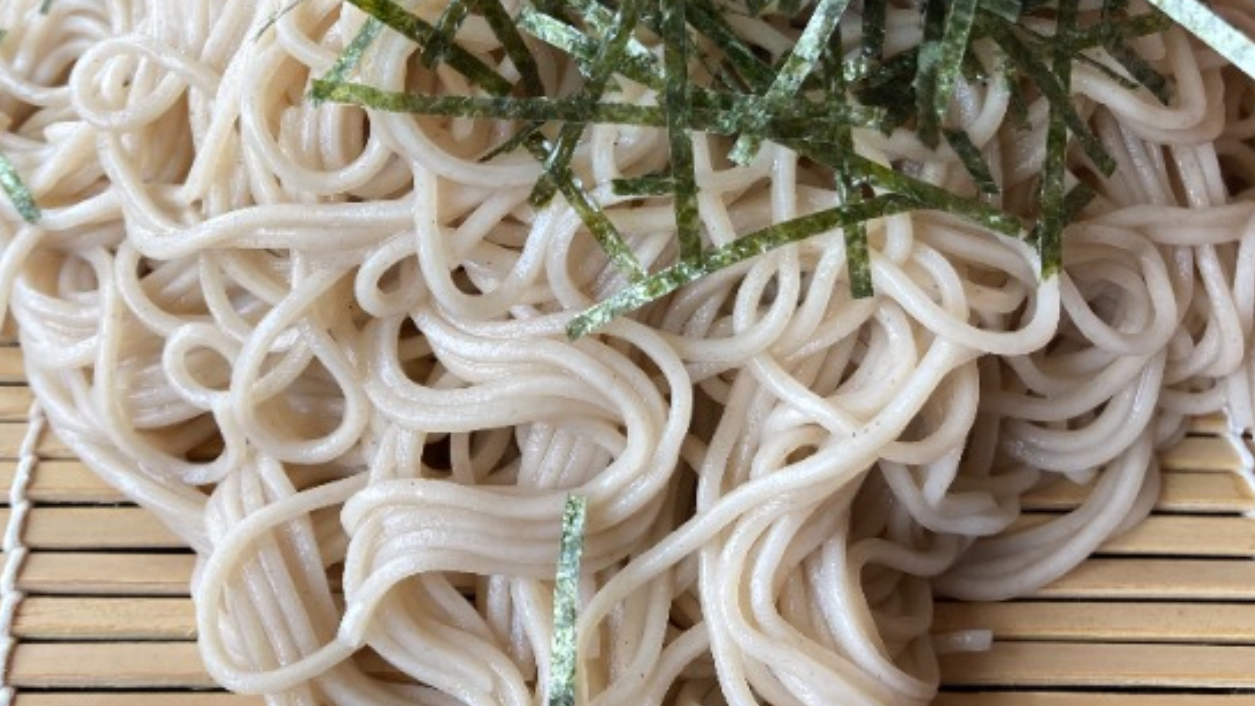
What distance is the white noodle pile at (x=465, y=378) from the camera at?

29.5 cm

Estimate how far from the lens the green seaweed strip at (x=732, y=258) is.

28.0 cm

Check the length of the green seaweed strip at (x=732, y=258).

4.3 cm

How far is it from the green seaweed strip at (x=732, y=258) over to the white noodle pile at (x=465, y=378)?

3.8 cm

